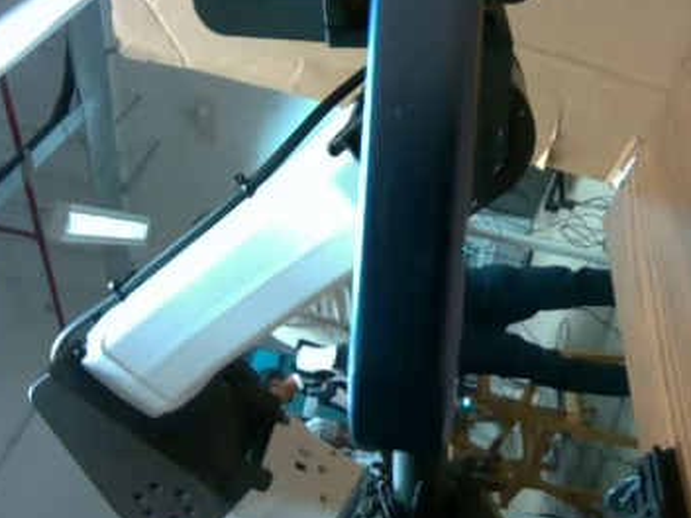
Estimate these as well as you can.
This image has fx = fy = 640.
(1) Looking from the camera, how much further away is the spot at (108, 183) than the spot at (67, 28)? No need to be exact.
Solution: 638 millimeters
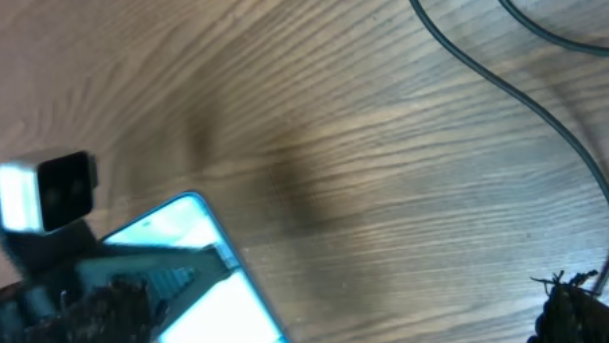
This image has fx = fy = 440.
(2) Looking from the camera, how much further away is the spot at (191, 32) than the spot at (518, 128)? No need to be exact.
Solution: 99 millimeters
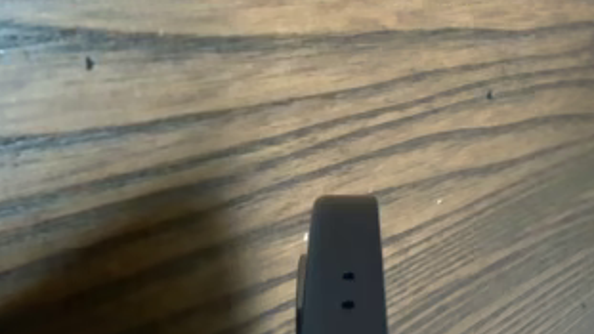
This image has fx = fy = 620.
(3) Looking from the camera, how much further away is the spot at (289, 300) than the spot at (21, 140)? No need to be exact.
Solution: 36 millimeters
